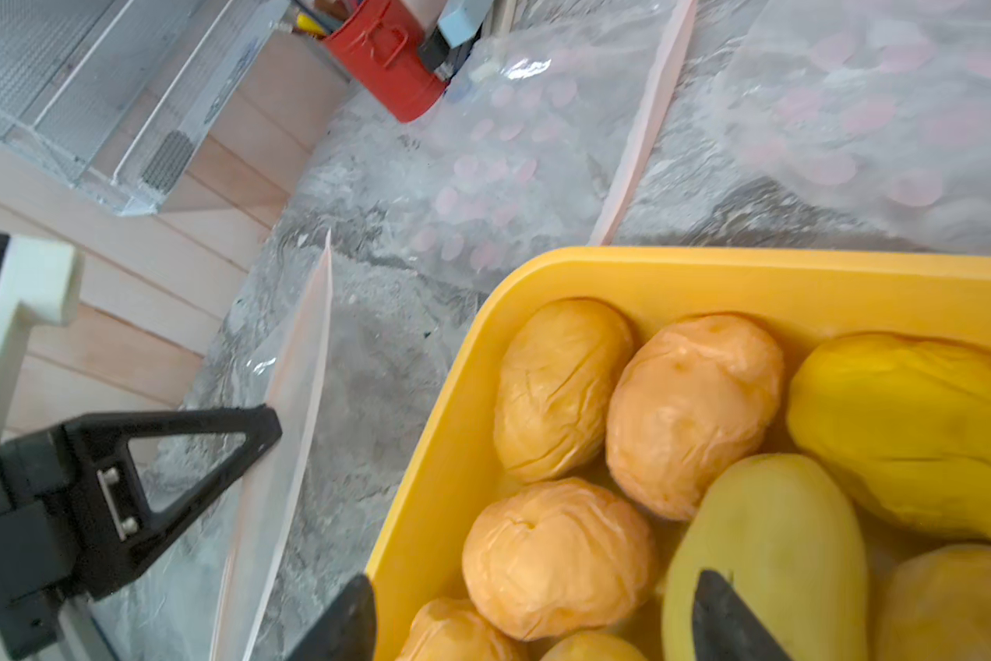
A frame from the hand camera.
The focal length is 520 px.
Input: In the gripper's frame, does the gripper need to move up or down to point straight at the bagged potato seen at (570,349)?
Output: Down
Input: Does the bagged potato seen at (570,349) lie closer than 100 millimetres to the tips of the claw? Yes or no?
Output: No
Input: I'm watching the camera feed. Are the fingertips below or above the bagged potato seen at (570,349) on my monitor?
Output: Below
